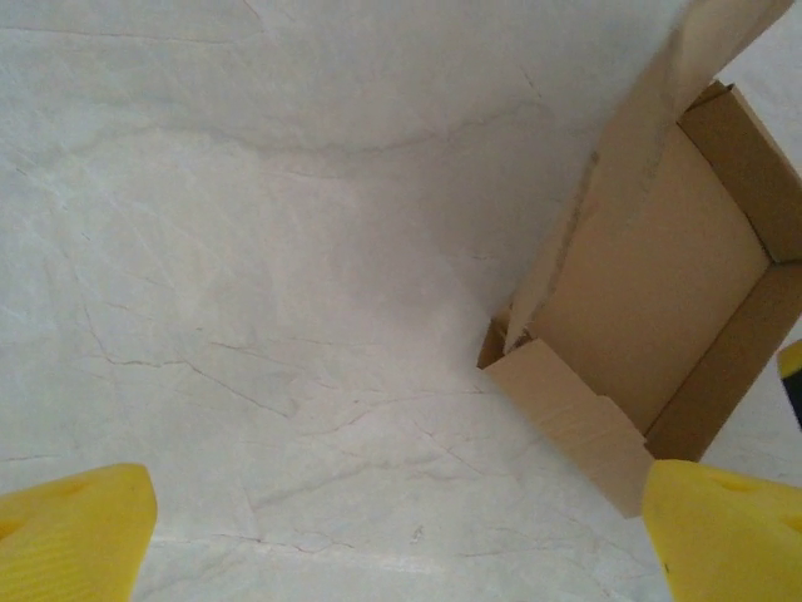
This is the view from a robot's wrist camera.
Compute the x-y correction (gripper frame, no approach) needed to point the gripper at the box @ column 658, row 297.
Move the gripper 7.1 in right and 2.8 in down.
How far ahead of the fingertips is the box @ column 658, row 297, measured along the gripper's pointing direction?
Roughly 9.1 in ahead of the tips.
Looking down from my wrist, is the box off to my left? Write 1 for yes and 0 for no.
0
